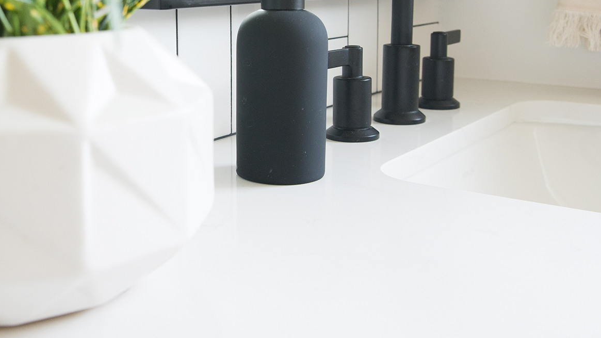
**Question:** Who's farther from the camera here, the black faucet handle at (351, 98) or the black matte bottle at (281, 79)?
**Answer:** The black faucet handle.

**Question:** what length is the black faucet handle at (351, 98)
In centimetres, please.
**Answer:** Around 7.9 cm.

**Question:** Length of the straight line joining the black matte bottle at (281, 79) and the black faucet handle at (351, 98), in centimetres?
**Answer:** Around 14.8 cm.

